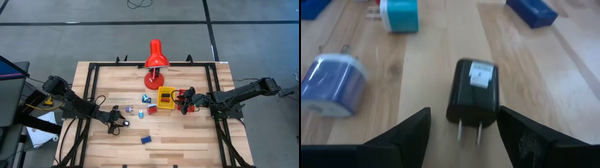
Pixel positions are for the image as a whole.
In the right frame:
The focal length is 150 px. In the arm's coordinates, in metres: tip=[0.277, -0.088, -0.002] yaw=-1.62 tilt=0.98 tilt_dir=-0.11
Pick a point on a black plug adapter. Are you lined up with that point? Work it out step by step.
Black plug adapter: pixel (473, 97)
Spot straight below the gripper: (465, 111)
Error right in the picture ≈ 0.001 m
Error up in the picture ≈ -0.001 m
Picture right, in the arm's axes = (cos(yaw), sin(yaw)) = (cos(-1.62), sin(-1.62)) = (-0.049, -0.999)
Picture up, in the arm's axes = (-sin(yaw), cos(yaw)) = (0.999, -0.049)
Move = error right × picture right + error up × picture up = 0.001 × (-0.049, -0.999) + (-0.001) × (0.999, -0.049) = (-0.001, -0.001) m
New position = tip + move = (0.277, -0.088) + (-0.001, -0.001) = (0.276, -0.089) m
Length of the move = √((-0.001)² + (-0.001)²) = 0.001 m
Lined up (within 0.02 m)? 0.001 < 0.02, so yes
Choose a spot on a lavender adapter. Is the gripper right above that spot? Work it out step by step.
Lavender adapter: pixel (331, 86)
Spot straight below the gripper: (465, 111)
Error right in the picture ≈ -0.085 m
Error up in the picture ≈ 0.004 m
Picture right, in the arm's axes = (cos(yaw), sin(yaw)) = (cos(-1.62), sin(-1.62)) = (-0.049, -0.999)
Picture up, in the arm's axes = (-sin(yaw), cos(yaw)) = (0.999, -0.049)
Move = error right × picture right + error up × picture up = -0.085 × (-0.049, -0.999) + 0.004 × (0.999, -0.049) = (0.008, 0.085) m
New position = tip + move = (0.277, -0.088) + (0.008, 0.085) = (0.285, -0.003) m
Length of the move = √(0.008² + 0.085²) = 0.085 m
Lined up (within 0.02 m)? 0.085 ≥ 0.02, so no
